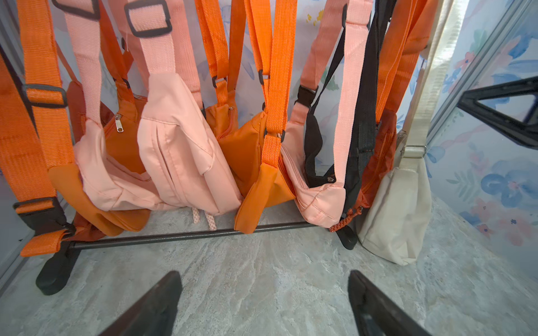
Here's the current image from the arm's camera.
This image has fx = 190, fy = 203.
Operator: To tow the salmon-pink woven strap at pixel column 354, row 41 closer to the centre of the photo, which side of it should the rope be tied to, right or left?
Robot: left
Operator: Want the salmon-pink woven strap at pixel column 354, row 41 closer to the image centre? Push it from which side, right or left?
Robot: right
